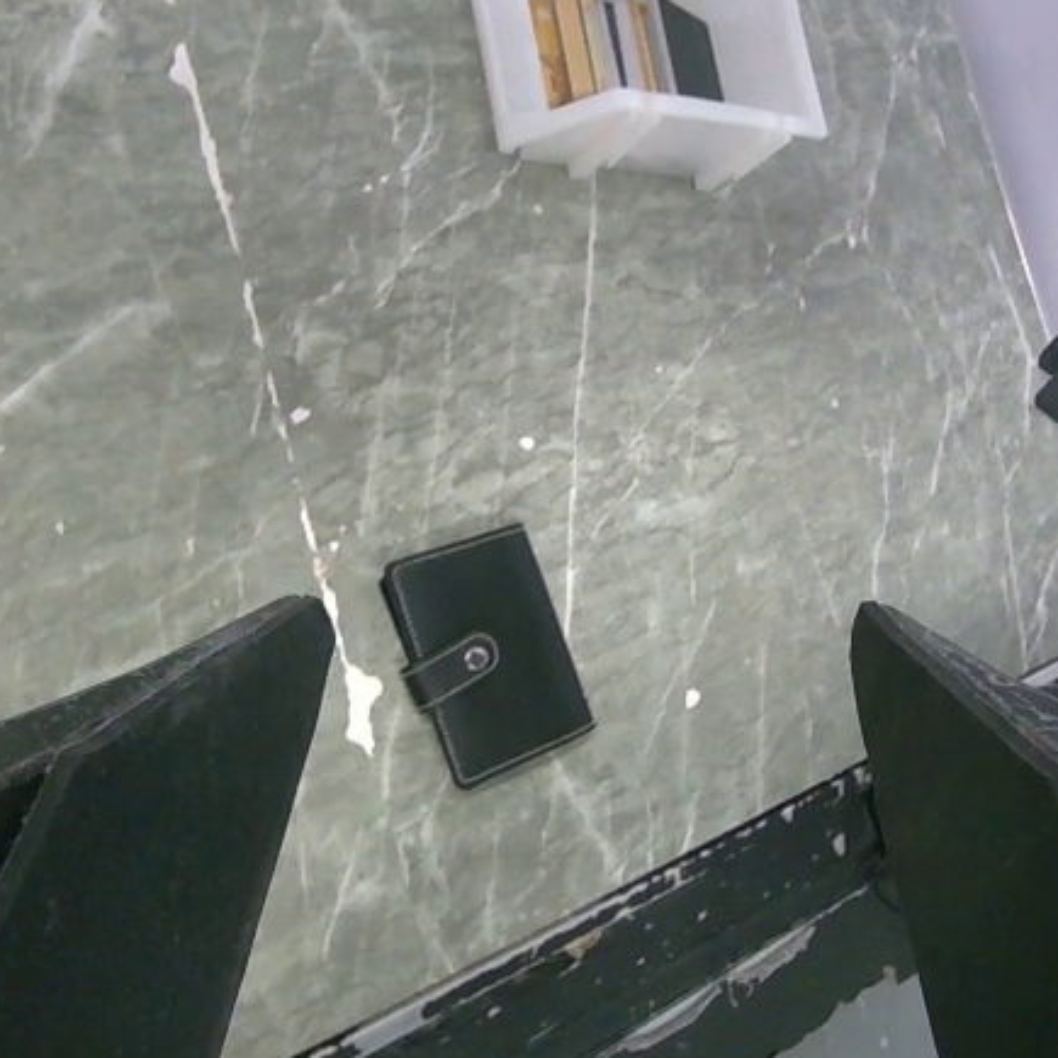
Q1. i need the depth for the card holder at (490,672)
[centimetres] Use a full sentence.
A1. In this image, the depth of the card holder at (490,672) is roughly 43.1 cm.

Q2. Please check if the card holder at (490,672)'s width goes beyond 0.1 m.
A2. nope

